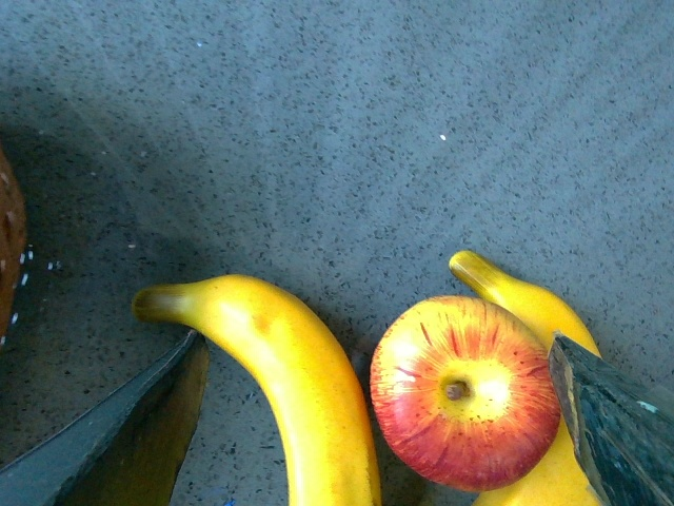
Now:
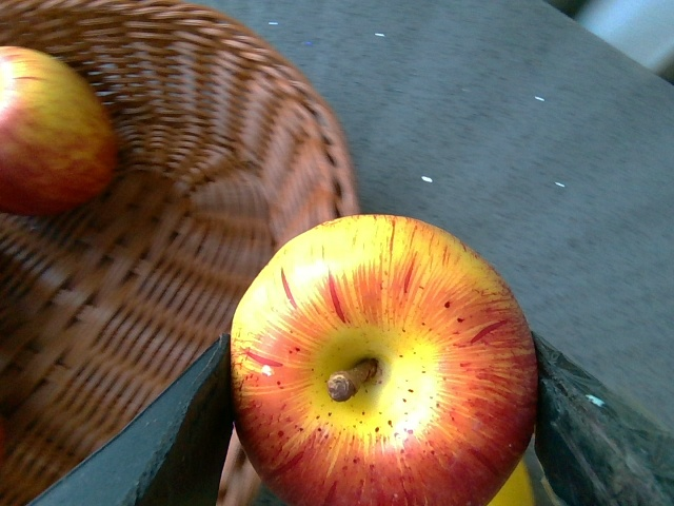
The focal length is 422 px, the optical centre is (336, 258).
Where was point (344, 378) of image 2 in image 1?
moved
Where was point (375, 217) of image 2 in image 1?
moved
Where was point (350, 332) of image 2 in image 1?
moved
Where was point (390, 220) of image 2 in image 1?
moved
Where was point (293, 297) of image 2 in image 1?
moved
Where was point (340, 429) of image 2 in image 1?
moved
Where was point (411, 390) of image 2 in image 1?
moved
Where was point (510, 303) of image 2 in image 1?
moved
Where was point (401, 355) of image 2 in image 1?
moved
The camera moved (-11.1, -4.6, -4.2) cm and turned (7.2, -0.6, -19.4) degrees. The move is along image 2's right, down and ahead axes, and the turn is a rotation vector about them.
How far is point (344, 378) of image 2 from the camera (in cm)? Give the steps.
Same point in image 1: it moved, so can't triangulate
Depth ~ 8.2 cm
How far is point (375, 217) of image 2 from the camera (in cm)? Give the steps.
Same point in image 1: it moved, so can't triangulate
Depth ~ 9.2 cm
